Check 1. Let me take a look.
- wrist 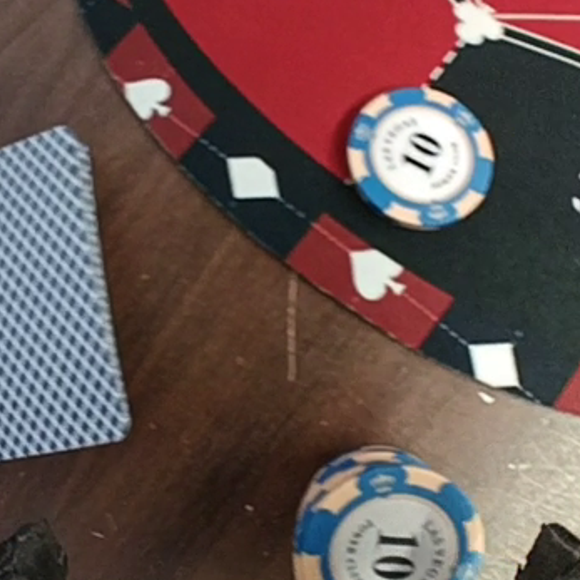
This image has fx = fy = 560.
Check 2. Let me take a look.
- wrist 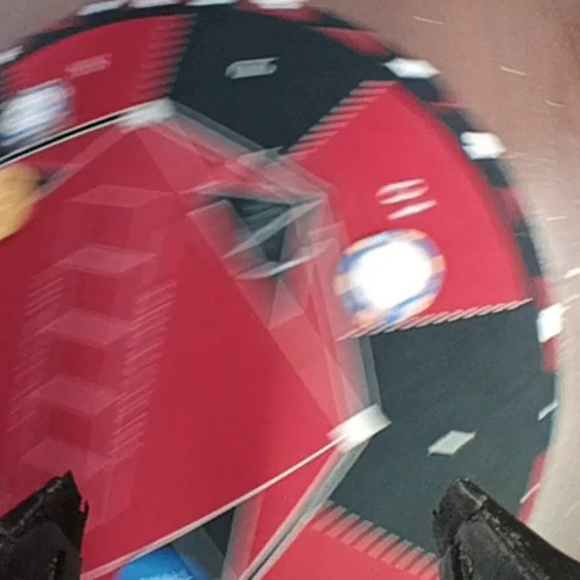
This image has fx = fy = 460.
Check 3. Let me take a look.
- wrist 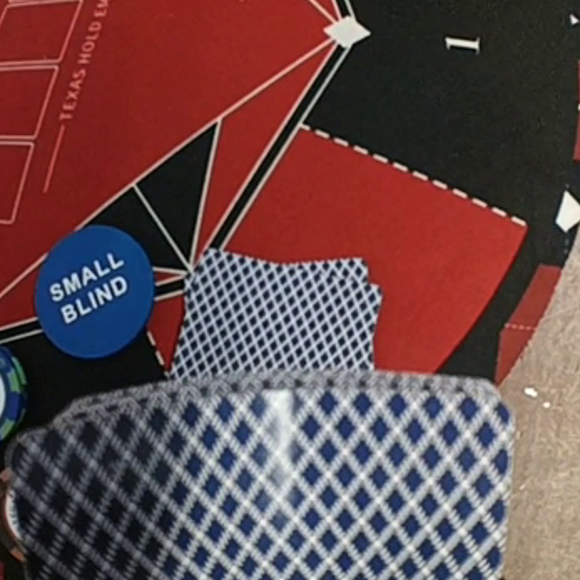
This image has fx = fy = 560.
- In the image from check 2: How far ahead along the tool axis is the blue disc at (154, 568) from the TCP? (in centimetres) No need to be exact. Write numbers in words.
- six centimetres
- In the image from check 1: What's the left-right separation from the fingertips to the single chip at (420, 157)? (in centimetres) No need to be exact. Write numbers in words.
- right three centimetres
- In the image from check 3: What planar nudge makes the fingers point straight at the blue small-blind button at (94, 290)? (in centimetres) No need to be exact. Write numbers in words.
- left seven centimetres and up zero centimetres
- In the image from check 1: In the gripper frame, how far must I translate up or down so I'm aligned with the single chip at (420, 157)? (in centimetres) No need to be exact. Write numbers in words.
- up five centimetres
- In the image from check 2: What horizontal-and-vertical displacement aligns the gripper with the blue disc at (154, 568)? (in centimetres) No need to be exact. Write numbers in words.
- left five centimetres and down fourteen centimetres
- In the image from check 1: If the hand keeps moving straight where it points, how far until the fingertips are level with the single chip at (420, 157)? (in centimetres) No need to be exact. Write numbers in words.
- eight centimetres
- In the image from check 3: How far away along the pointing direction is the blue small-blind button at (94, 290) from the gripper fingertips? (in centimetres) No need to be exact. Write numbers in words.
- eleven centimetres
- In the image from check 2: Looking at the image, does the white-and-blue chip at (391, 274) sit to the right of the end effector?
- yes
